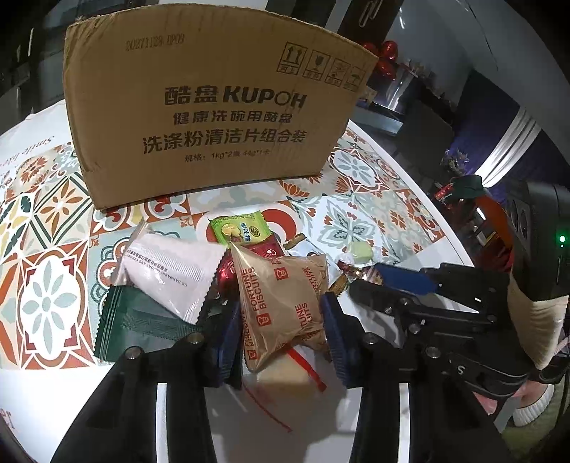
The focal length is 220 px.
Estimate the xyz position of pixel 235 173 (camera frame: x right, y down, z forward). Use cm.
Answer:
(-4.2, -6.1, 18.4)

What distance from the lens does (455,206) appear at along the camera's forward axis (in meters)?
0.46

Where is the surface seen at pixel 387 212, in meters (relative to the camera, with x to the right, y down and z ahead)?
(0.133, -0.038, 0.253)

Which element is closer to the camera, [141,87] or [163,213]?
[141,87]

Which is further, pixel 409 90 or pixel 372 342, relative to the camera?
pixel 409 90

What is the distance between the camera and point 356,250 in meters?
0.18

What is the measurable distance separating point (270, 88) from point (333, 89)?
56 mm

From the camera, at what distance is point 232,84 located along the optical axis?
4.36 inches

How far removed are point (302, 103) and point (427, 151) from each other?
1.40 m

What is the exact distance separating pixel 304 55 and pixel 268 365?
201 millimetres

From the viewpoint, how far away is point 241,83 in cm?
11.2

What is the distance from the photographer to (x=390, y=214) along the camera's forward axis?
0.25 metres

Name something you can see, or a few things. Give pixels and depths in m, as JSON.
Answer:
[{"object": "dark green packet", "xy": [139, 323], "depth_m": 0.100}, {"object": "light green packet", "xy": [238, 230], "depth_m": 0.154}, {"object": "white packet", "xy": [171, 273], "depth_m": 0.108}, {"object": "pale green wrapped sweet", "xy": [359, 251], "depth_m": 0.183}, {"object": "cardboard box", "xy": [214, 107], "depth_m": 0.120}]

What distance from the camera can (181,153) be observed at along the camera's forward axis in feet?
0.45

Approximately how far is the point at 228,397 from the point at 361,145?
16.29 inches

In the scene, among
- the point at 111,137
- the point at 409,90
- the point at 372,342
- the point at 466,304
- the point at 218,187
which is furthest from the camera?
the point at 409,90

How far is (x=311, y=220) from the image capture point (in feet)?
0.66

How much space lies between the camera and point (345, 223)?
214 millimetres
